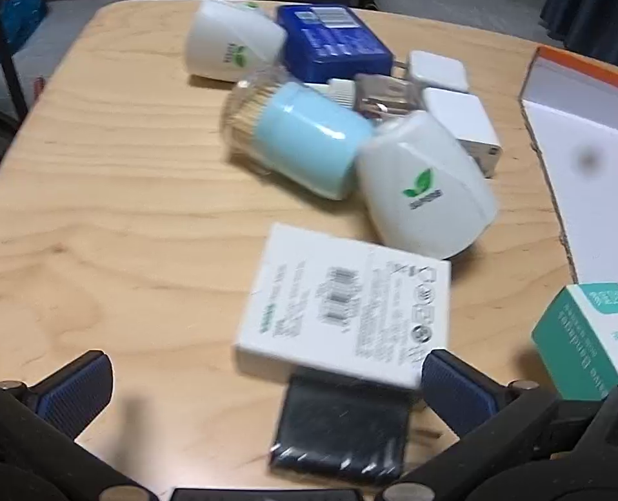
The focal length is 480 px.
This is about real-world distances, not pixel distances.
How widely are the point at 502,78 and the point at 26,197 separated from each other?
0.347 metres

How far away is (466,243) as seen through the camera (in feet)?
0.639

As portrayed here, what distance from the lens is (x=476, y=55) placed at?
0.366 m

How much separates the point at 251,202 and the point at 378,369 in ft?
0.363

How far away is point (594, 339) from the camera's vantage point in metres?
0.141

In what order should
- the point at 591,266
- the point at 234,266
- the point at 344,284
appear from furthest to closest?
1. the point at 591,266
2. the point at 234,266
3. the point at 344,284

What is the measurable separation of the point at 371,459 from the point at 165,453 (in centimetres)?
7.3

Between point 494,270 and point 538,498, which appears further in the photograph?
point 494,270

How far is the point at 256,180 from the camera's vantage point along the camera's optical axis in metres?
0.243

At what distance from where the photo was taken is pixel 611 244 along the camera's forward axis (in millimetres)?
248

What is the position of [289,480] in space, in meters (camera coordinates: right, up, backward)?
(-0.006, -0.081, -0.157)

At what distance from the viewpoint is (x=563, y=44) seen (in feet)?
4.433

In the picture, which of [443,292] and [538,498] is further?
[443,292]

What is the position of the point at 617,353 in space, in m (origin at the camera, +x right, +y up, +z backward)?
(0.102, -0.034, -0.134)

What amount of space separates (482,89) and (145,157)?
24.6 centimetres

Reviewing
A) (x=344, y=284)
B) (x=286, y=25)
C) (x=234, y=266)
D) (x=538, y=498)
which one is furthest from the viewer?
(x=286, y=25)

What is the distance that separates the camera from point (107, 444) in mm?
155

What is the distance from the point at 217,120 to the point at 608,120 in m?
0.302

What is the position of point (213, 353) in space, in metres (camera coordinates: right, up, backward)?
(-0.037, -0.041, -0.184)

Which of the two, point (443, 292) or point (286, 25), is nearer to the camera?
point (443, 292)

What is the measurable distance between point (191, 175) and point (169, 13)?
20.1 cm

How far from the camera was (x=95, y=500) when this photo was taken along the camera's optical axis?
0.057 metres

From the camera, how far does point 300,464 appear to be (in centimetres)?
14.4
